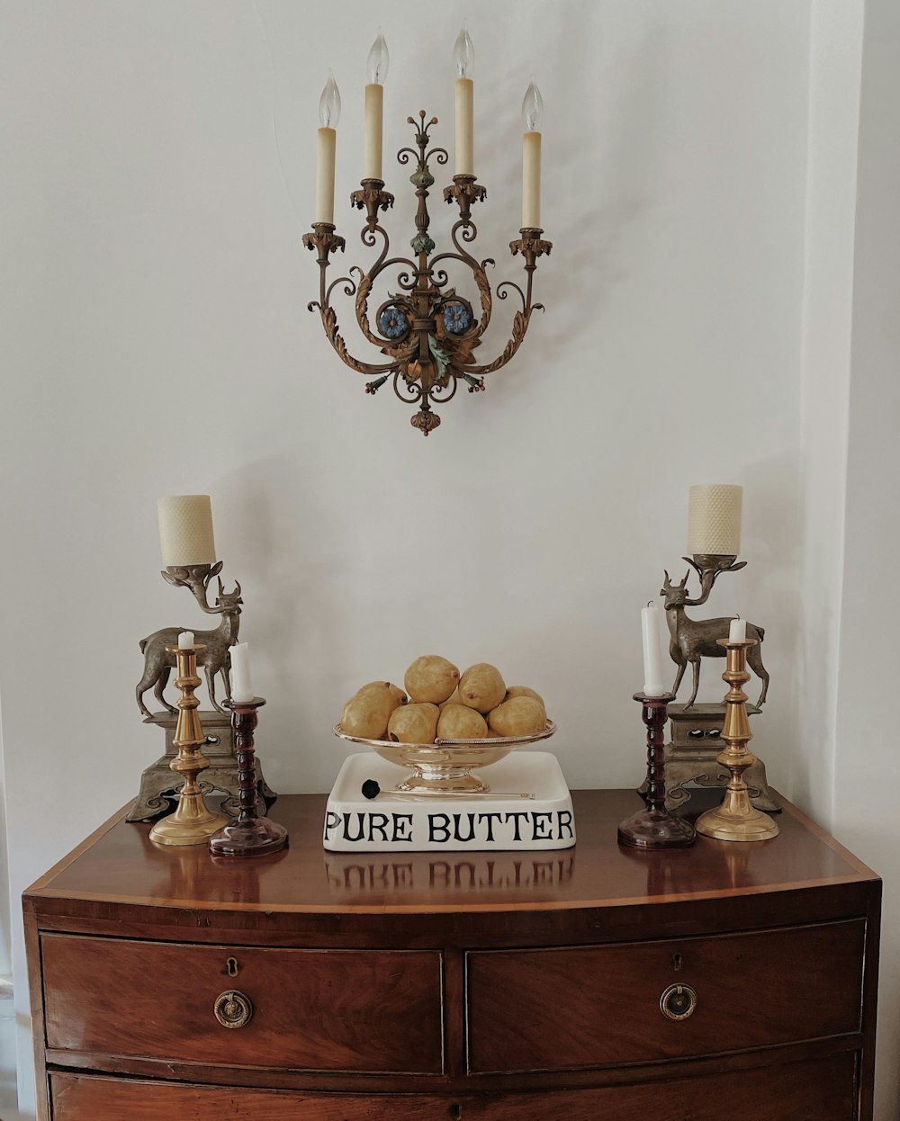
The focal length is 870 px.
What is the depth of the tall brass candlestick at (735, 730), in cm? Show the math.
Edges: (732, 619), (763, 840)
Physical size ≈ 33.6 cm
Size in pixels = sqrt((763 - 732)^2 + (840 - 619)^2) = 223 px
Distance from the camera = focal length * physical size / size in pixels = 870 * 33.6 / 223 = 131.1 cm
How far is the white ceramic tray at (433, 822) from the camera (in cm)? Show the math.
Edges: (325, 805), (571, 802)
Physical size ≈ 35.7 cm
Size in pixels = sqrt((571 - 325)^2 + (805 - 802)^2) = 246 px
Distance from the camera = focal length * physical size / size in pixels = 870 * 35.7 / 246 = 126.3 cm
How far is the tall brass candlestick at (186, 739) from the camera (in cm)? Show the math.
Edges: (190, 633), (159, 845)
Physical size ≈ 32.7 cm
Size in pixels = sqrt((190 - 159)^2 + (845 - 633)^2) = 214 px
Distance from the camera = focal length * physical size / size in pixels = 870 * 32.7 / 214 = 132.9 cm
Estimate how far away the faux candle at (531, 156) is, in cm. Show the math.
Edges: (532, 81), (531, 231)
Physical size ≈ 24.6 cm
Size in pixels = sqrt((532 - 531)^2 + (231 - 81)^2) = 150 px
Distance from the camera = focal length * physical size / size in pixels = 870 * 24.6 / 150 = 142.7 cm
